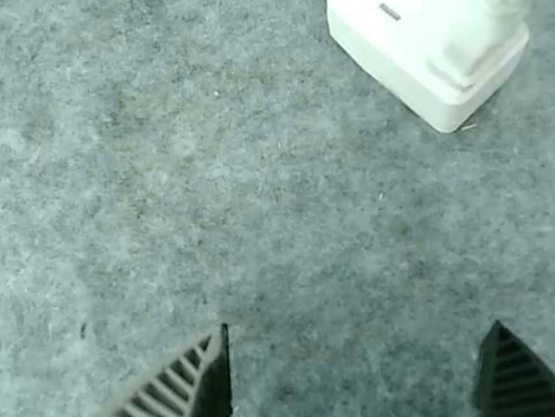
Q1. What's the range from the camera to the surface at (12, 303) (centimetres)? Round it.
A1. approx. 15 centimetres

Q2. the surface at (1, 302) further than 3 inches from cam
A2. yes

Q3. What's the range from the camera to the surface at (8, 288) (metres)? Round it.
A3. approx. 0.15 metres

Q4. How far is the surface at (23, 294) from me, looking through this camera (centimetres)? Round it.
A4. approx. 15 centimetres

